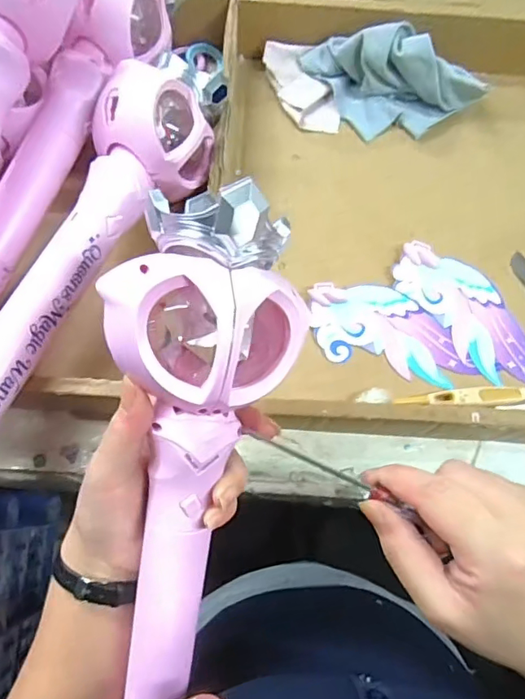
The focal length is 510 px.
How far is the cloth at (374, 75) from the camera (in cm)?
46.1
